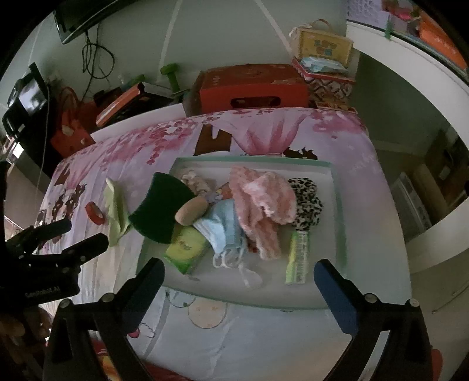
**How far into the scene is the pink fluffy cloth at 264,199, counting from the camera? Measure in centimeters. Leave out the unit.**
20.8

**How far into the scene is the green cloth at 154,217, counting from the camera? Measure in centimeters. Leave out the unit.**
23.8

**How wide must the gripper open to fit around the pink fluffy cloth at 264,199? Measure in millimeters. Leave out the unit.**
74

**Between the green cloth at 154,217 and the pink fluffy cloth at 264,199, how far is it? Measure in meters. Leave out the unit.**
0.156

